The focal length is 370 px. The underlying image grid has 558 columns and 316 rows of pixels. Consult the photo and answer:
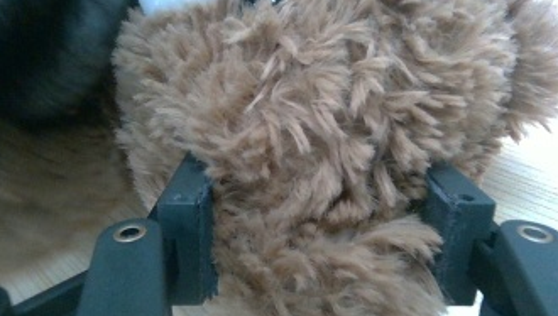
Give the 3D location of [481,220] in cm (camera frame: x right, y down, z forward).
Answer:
(4.1, 1.3, 7.4)

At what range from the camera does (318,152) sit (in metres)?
0.082

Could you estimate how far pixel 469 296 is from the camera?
0.078 meters

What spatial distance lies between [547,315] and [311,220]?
4.5cm

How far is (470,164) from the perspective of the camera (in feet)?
0.304

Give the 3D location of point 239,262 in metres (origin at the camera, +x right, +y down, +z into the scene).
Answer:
(-0.009, 0.023, 0.082)

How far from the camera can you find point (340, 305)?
79mm

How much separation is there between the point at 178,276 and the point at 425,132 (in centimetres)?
6.2

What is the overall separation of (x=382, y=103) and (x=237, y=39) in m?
0.036

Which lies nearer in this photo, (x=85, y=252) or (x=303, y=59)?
(x=303, y=59)

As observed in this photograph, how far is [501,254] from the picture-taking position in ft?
0.216

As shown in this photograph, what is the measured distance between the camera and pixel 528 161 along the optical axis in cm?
15.1

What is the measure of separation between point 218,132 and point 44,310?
46 millimetres

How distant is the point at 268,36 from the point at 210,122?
2.4cm

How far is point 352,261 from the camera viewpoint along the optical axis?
7.9 cm

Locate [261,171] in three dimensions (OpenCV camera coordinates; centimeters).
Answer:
(-0.4, 0.3, 8.2)

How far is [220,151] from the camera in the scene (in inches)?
3.24

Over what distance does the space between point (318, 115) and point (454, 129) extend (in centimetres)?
3.3

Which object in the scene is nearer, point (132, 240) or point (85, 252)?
point (132, 240)

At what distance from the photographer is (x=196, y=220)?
0.072 metres

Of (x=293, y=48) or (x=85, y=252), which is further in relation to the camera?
(x=85, y=252)
